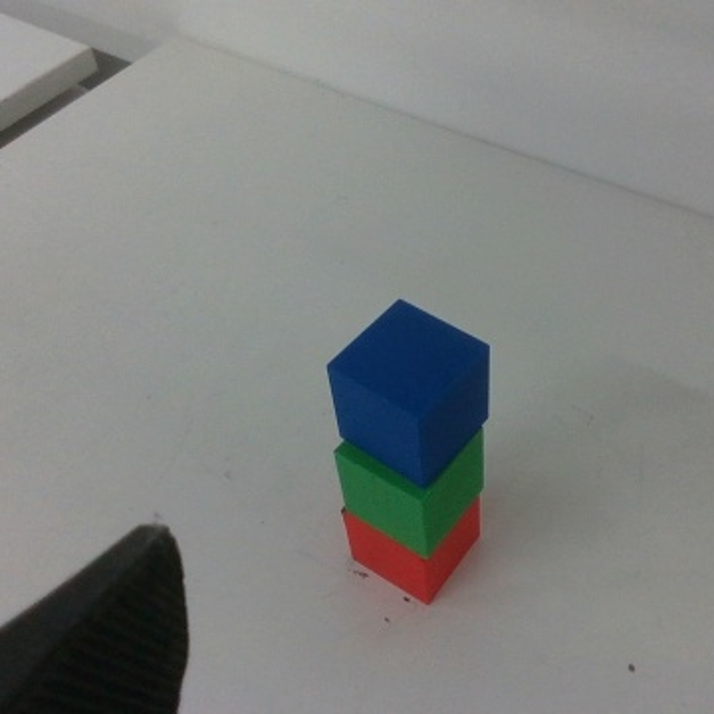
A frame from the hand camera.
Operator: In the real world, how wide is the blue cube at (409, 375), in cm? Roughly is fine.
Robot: 7
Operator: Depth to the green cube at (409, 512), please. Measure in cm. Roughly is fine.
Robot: 40
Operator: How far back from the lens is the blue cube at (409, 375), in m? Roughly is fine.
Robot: 0.37
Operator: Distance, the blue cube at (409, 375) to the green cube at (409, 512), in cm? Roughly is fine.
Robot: 7
